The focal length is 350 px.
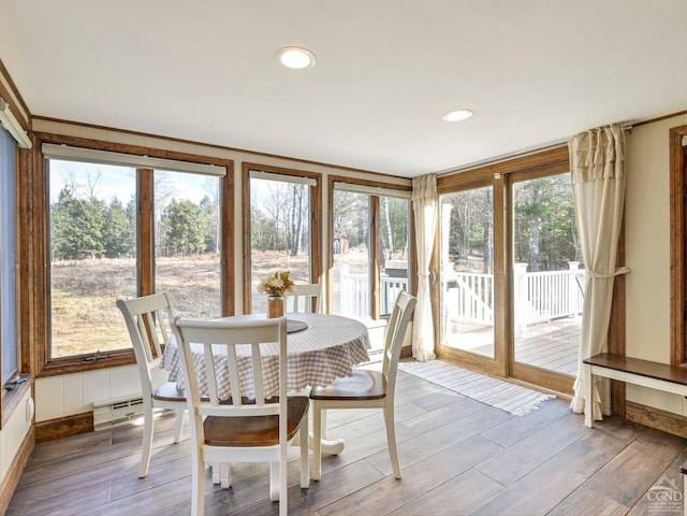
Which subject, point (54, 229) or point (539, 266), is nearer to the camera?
point (54, 229)

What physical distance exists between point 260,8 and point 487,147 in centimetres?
255

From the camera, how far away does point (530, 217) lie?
139 inches

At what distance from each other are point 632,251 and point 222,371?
10.2 ft

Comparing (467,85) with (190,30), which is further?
(467,85)

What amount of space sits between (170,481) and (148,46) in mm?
2332

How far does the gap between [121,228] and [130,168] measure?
503 millimetres

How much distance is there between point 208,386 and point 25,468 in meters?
1.66

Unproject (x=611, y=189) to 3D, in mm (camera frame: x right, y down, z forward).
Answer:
(2082, -530, 2734)

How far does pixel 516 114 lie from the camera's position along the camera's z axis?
253cm

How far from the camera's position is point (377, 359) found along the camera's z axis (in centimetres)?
429

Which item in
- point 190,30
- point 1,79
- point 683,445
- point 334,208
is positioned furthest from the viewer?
point 334,208

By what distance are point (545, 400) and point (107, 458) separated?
344 centimetres

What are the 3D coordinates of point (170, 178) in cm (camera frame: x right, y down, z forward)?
(-153, -69, 310)

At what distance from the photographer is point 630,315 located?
9.11 ft

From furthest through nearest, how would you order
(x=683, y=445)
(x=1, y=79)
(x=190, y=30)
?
(x=683, y=445)
(x=1, y=79)
(x=190, y=30)

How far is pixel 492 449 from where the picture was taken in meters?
2.35

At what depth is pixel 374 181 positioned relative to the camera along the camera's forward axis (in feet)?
14.1

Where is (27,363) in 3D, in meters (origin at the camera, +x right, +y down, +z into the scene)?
(-2.19, 0.73, 2.44)

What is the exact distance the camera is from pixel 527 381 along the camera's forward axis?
352cm

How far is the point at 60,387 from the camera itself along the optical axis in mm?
2592

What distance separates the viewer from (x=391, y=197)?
444cm

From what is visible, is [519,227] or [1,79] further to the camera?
[519,227]
